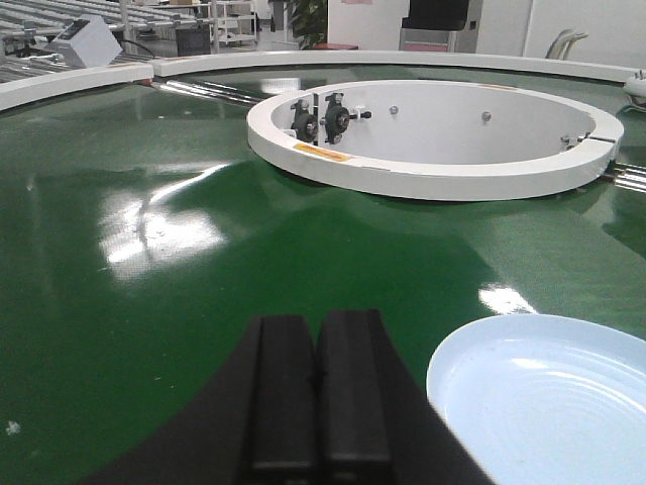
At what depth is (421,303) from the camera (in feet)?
1.32

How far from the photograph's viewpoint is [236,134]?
0.84 meters

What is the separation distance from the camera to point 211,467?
2.72 inches

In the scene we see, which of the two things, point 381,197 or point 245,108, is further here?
point 245,108

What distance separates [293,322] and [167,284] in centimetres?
33.4

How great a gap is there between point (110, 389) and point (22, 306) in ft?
0.43

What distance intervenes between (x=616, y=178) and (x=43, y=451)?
706 millimetres

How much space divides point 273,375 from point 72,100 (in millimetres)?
1093

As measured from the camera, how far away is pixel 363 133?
1.08m

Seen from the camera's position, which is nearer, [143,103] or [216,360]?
[216,360]

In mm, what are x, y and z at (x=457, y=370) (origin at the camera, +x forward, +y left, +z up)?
(319, -93, -95)

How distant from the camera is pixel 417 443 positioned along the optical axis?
7.6cm

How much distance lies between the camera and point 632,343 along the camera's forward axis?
335 mm

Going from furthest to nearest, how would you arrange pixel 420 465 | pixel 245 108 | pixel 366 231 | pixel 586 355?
pixel 245 108 > pixel 366 231 > pixel 586 355 > pixel 420 465

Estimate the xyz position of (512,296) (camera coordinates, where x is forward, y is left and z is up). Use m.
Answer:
(0.413, -0.166, -0.062)

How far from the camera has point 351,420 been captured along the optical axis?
8.1cm

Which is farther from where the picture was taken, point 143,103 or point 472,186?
point 143,103

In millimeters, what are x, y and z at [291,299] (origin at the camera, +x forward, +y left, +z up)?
(406, 17, -64)

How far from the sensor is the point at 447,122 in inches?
42.94

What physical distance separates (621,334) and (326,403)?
333mm

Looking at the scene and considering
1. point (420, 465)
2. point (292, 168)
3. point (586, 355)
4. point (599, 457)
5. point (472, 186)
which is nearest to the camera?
point (420, 465)

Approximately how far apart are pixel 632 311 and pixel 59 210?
0.56 meters

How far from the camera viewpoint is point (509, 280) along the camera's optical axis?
0.44 m
